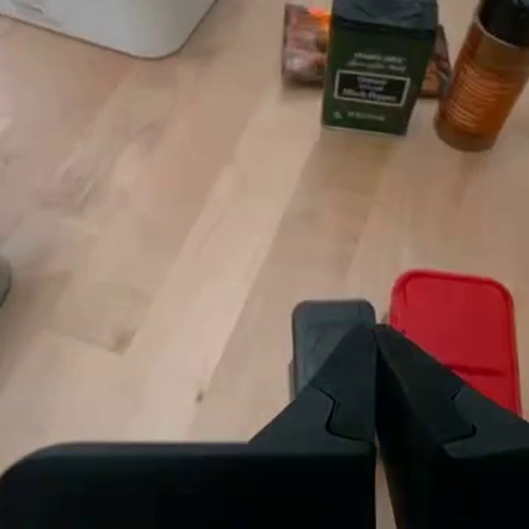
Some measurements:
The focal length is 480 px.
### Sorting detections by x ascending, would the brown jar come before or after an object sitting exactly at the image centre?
After

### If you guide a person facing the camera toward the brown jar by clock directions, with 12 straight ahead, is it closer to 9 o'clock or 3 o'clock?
9 o'clock

